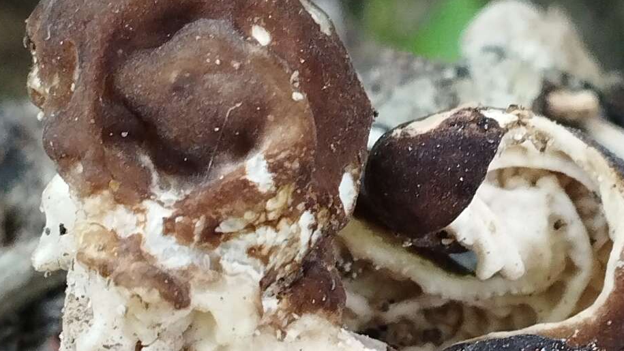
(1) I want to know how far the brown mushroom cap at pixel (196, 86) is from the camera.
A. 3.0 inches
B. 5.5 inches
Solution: B
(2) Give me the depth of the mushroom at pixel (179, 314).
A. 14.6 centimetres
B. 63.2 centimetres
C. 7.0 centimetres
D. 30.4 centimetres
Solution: A
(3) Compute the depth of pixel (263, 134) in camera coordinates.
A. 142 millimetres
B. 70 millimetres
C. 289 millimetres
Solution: A
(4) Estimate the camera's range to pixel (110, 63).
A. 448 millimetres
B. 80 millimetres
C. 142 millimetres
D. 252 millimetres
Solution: C
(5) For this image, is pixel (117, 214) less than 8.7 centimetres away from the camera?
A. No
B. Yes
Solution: A
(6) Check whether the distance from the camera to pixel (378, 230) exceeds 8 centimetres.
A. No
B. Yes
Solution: B
